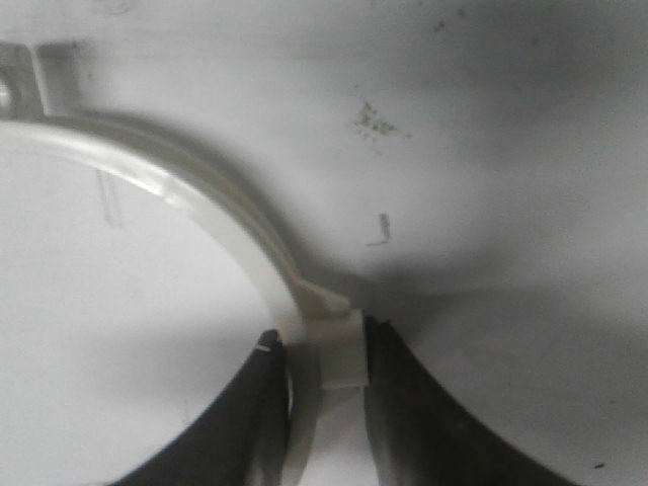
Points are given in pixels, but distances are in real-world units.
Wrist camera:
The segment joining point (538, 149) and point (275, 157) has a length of 6.2 cm.
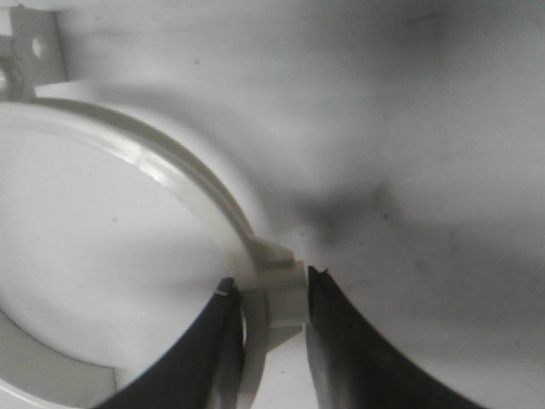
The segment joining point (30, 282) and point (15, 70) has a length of 8.9 cm.
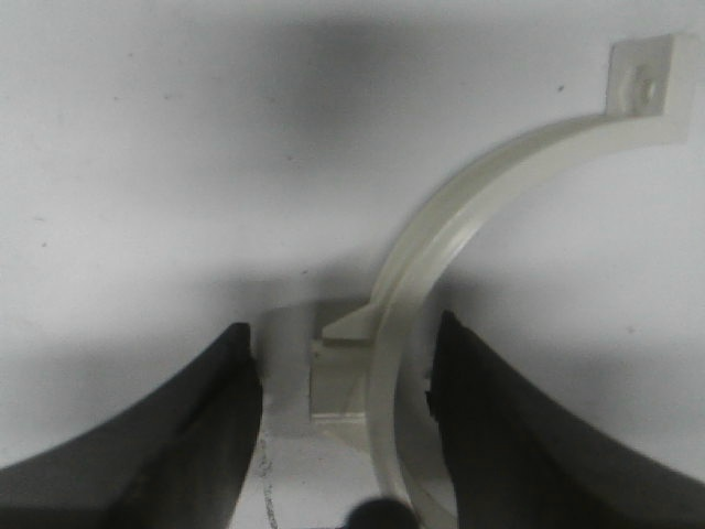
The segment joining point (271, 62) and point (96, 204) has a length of 5.0 cm.
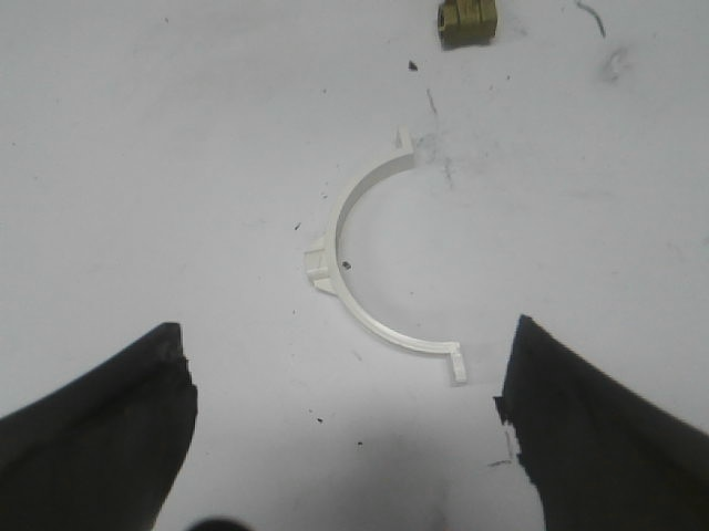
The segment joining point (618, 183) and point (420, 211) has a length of 11.8 cm.
